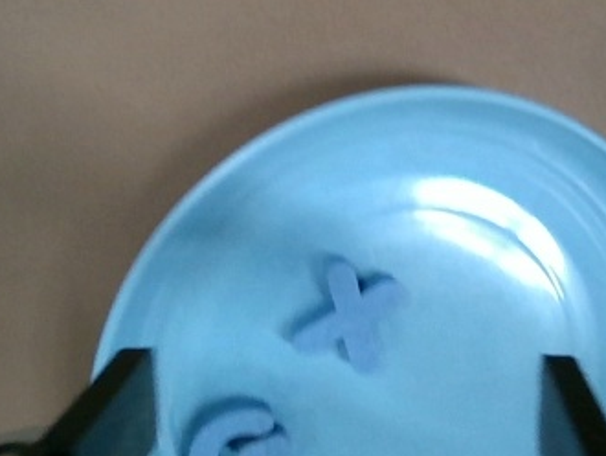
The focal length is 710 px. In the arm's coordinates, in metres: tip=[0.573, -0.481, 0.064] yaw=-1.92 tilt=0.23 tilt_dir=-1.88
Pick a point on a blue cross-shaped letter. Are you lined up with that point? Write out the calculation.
Blue cross-shaped letter: at (360, 304)
Spot straight below the gripper: (317, 311)
Gap right in the image ≈ 0.013 m
Gap up in the image ≈ 0.002 m
Image right, in the arm's axes = (cos(yaw), sin(yaw)) = (cos(-1.92), sin(-1.92)) = (-0.342, -0.940)
Image up, in the arm's axes = (-sin(yaw), cos(yaw)) = (0.940, -0.342)
Move = gap right × image right + gap up × image up = 0.013 × (-0.342, -0.940) + 0.002 × (0.940, -0.342) = (-0.003, -0.013) m
Target = tip + move = (0.573, -0.481) + (-0.003, -0.013) = (0.570, -0.494) m
Distance to move = √((-0.003)² + (-0.013)²) = 0.013 m
Lined up (within 0.02 m)? 0.013 < 0.02, so yes
